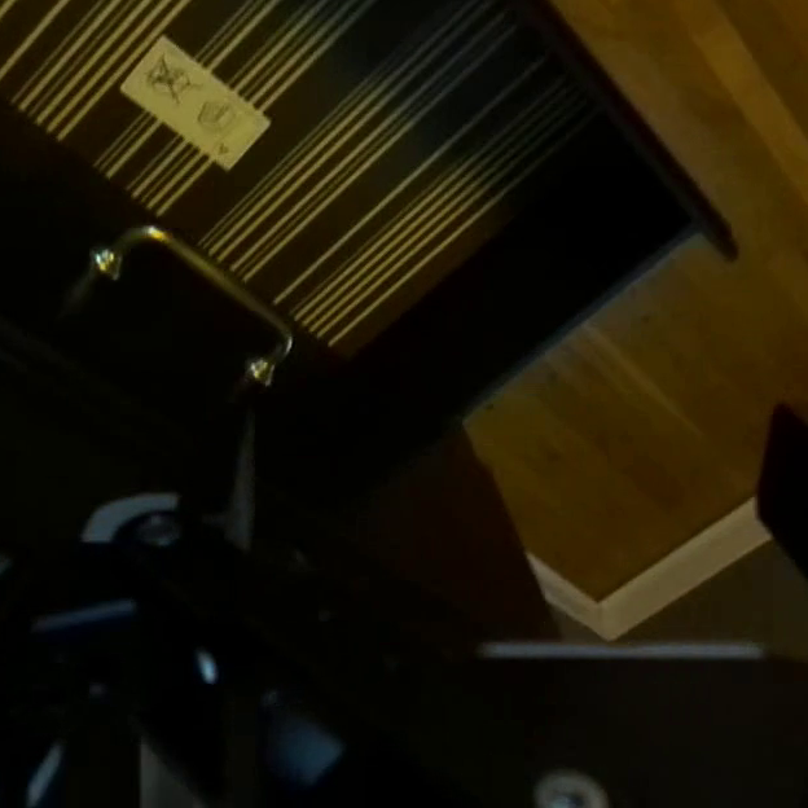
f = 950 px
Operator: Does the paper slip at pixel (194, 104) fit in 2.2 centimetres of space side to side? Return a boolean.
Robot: False
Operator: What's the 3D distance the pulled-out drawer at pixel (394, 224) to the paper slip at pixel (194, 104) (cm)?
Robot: About 18.6 centimetres
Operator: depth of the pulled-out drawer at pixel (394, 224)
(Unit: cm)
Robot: About 76.0 centimetres
